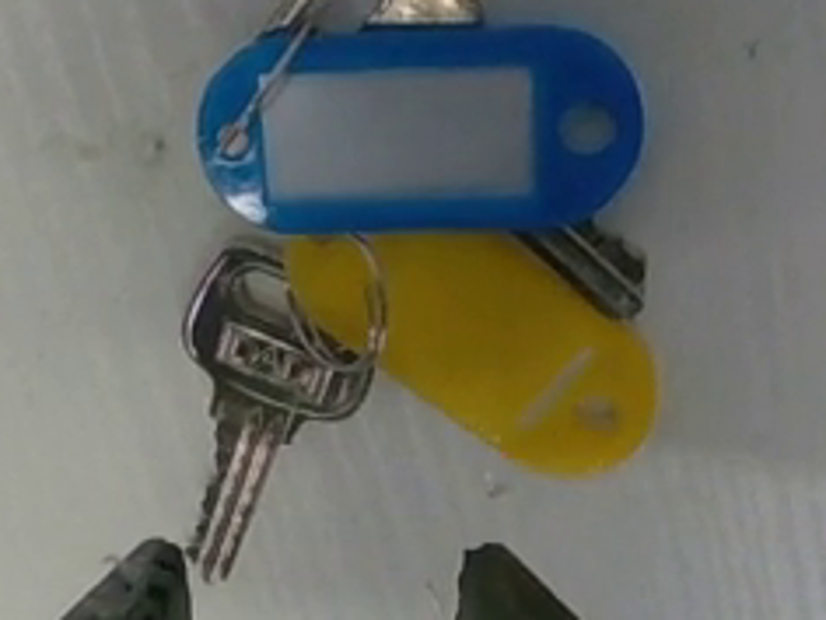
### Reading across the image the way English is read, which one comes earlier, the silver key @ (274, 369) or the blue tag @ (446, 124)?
The silver key

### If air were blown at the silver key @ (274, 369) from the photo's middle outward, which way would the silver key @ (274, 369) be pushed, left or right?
Left

